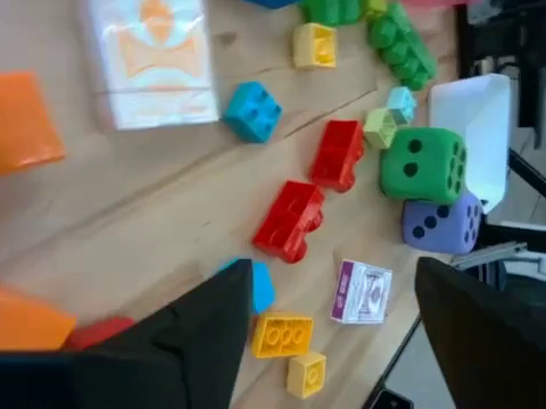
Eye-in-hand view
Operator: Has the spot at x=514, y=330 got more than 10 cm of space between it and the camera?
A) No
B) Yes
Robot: A) No
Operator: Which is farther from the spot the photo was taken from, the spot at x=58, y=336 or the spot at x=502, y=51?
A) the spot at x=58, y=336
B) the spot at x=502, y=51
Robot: B) the spot at x=502, y=51
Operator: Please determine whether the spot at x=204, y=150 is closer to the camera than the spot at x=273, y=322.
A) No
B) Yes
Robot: B) Yes
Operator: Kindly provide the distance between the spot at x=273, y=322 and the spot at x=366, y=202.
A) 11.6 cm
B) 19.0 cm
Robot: B) 19.0 cm
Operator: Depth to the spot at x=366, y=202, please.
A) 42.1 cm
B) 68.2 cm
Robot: A) 42.1 cm
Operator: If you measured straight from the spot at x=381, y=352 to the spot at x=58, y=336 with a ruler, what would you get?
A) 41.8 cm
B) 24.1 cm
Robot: A) 41.8 cm
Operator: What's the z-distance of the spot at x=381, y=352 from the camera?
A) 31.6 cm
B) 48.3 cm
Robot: B) 48.3 cm
